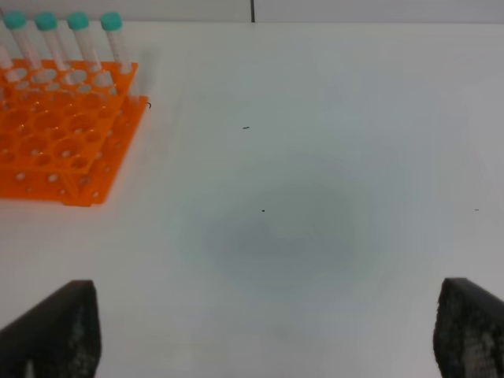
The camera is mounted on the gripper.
I need the approach-axis distance from the fingertips to the orange rack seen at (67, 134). In m, please. Answer: 0.357 m.
Measure how far the test tube seen at (111, 20) is from the gripper's fingertips. In m, please. Answer: 0.433 m.
Before grasping the orange rack, does the gripper need to go left? True or false? Answer: True.
